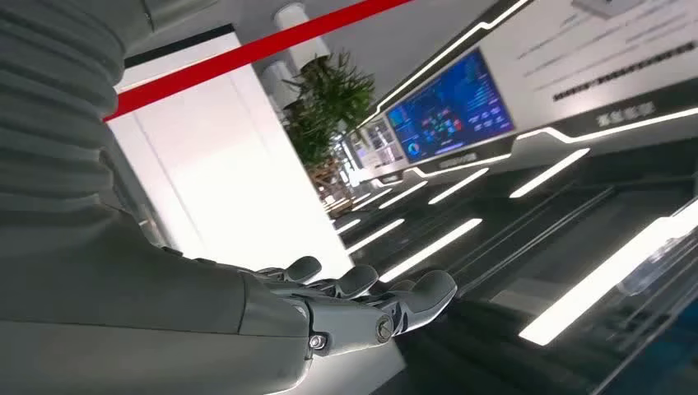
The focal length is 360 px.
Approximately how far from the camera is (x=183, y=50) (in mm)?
2229

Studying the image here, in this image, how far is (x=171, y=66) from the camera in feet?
7.17

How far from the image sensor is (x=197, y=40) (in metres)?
2.30

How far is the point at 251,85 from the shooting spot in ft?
9.09
